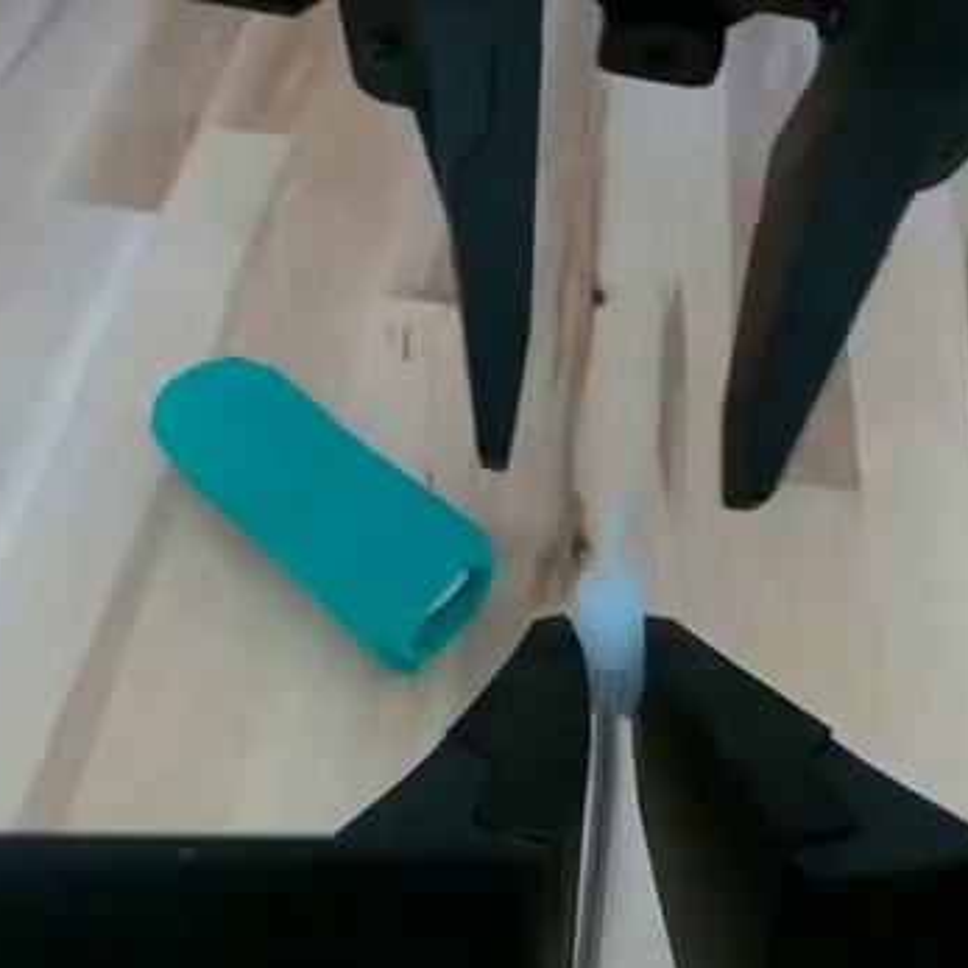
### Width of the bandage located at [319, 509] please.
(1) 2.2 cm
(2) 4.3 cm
(2) 4.3 cm

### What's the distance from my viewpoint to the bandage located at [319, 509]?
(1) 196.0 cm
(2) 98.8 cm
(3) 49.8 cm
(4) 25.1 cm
(4) 25.1 cm

